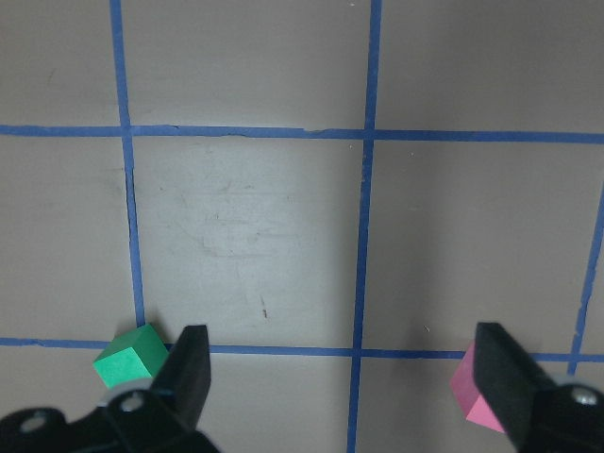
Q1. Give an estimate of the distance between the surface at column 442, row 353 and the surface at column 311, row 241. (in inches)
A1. 7.6 in

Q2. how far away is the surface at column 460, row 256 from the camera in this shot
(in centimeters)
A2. 45.9 cm

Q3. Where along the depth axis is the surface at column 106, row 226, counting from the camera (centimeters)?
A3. 46.1 cm

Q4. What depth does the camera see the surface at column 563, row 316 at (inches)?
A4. 18.6 in

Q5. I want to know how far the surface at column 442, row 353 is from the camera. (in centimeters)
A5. 48.8 cm

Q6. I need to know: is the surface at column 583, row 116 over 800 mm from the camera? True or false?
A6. false

